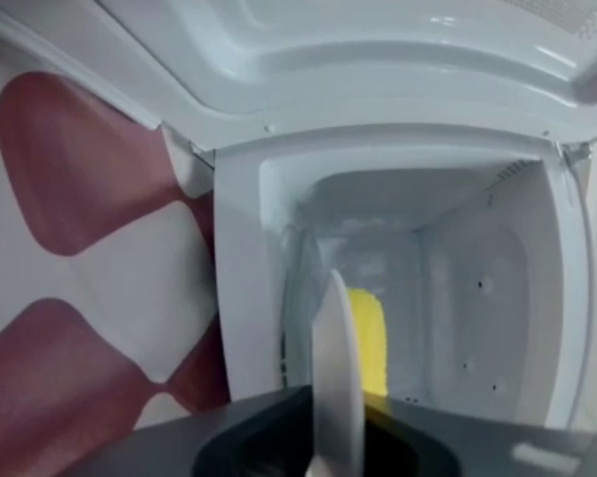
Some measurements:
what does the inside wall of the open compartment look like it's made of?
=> white plastic, by the look of it
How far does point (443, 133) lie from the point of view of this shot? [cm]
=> 10.1
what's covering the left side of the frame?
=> red and white patterned floor
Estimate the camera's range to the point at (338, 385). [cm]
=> 7.5
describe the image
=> Looking down into an open white appliance with a yellow item inside, with the gripper at the bottom edge and a red and white patterned floor to the left.
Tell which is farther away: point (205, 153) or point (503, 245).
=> point (503, 245)
